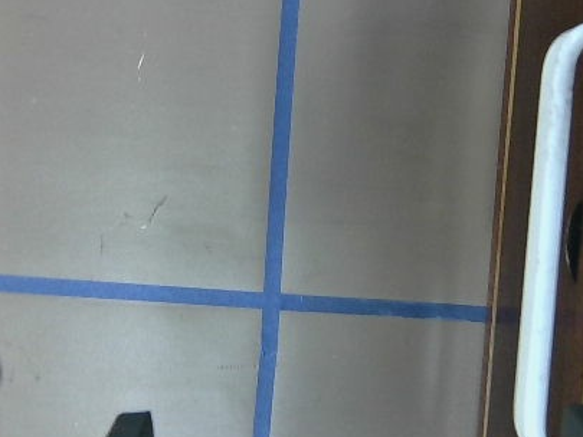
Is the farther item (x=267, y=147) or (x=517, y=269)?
(x=267, y=147)

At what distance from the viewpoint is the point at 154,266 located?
1.296 feet

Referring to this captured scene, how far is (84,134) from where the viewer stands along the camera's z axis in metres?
0.386

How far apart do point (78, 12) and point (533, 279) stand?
0.941 feet

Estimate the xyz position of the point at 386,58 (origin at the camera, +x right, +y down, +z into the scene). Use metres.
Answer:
(0.056, -0.095, 0.388)

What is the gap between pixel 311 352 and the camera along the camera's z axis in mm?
403

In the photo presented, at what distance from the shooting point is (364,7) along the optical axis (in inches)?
15.14

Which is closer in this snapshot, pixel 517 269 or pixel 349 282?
pixel 517 269

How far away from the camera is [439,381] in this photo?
40.8 cm

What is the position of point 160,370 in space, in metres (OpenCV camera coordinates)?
(-0.077, 0.090, 0.401)

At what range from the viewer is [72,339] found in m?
0.398

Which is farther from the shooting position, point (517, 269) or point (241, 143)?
point (241, 143)

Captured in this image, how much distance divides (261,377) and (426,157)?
0.164m

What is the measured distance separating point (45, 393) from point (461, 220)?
0.874ft

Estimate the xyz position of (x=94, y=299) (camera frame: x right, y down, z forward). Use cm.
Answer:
(-11.5, 4.7, 39.6)

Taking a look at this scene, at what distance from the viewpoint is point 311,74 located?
387 millimetres

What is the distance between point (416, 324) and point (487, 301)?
0.045 metres

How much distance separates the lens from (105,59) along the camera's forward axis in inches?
15.06

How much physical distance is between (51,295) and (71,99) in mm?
115

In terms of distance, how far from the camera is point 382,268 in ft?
1.312

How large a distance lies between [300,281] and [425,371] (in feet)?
0.309
